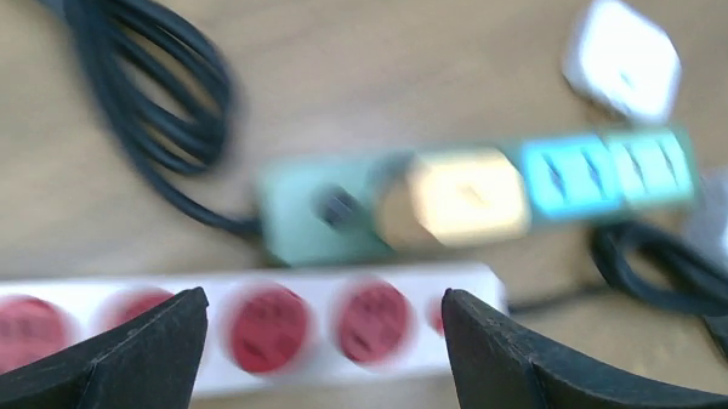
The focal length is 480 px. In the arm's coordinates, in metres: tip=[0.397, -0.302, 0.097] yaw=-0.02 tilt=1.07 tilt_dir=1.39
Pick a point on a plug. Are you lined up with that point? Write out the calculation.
Plug: at (621, 60)
Going straight down, the gripper lands at: (297, 302)
Offset right in the picture ≈ 0.196 m
Offset up in the picture ≈ 0.143 m
Picture right, in the arm's axes = (cos(yaw), sin(yaw)) = (cos(-0.02), sin(-0.02)) = (1.000, -0.020)
Picture up, in the arm's axes = (-sin(yaw), cos(yaw)) = (0.020, 1.000)
Move = offset right × picture right + offset up × picture up = 0.196 × (1.000, -0.020) + 0.143 × (0.020, 1.000) = (0.199, 0.139) m
Goal = tip + move = (0.397, -0.302) + (0.199, 0.139) = (0.596, -0.163) m
Distance to move = √(0.199² + 0.139²) = 0.243 m
Lined up (within 0.02 m)? 0.243 ≥ 0.02, so no
